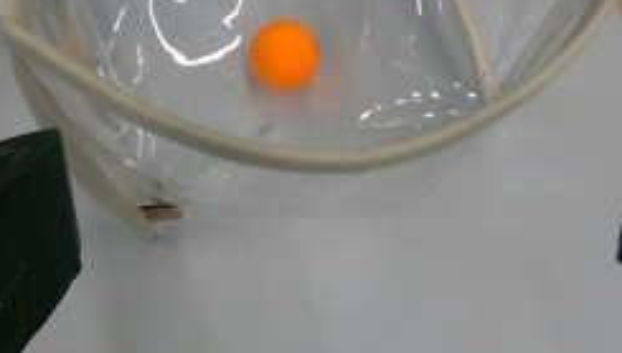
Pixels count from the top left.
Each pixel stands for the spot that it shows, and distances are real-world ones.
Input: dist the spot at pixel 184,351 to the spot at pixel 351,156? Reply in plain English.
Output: As the crow flies, the spot at pixel 184,351 to the spot at pixel 351,156 is 22.9cm.
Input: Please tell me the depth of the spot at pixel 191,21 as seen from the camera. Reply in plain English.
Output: In camera coordinates, the spot at pixel 191,21 has a depth of 34.8cm.
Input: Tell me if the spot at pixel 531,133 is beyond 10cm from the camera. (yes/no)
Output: Yes
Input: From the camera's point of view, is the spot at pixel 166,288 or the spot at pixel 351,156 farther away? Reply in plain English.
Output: Looking at the spot at pixel 351,156 and the spot at pixel 166,288, the one further back is the spot at pixel 166,288.
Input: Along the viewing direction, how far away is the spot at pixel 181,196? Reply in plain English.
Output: The camera is separated from the spot at pixel 181,196 by 32.5cm.
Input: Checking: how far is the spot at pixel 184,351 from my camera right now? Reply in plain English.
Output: The spot at pixel 184,351 sits 30.8cm from the camera.
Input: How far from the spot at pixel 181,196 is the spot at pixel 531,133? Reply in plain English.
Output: Taking depth into account, the spot at pixel 531,133 and the spot at pixel 181,196 are 21.6cm apart.
